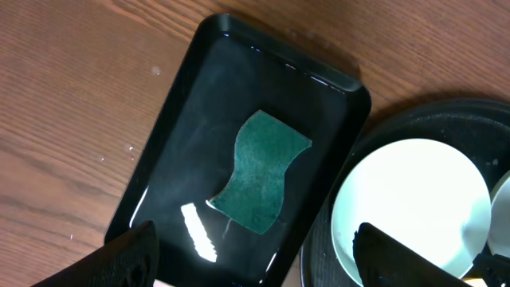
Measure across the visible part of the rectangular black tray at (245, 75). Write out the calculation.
Real size ≈ 19.1 cm
Edge pixels: (154, 129), (321, 204)
Apparent size = √((321 − 154)² + (204 − 129)²) = 183 px
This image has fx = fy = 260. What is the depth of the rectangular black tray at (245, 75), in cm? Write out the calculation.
Depth = focal length × real size ÷ apparent size = 260 × 19.1 ÷ 183 = 27.1 cm
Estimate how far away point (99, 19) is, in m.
0.28
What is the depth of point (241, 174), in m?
0.27
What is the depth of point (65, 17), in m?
0.28
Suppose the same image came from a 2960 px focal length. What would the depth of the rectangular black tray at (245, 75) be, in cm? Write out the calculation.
Depth = focal length × real size ÷ apparent size = 2960 × 19.1 ÷ 183 = 308.9 cm
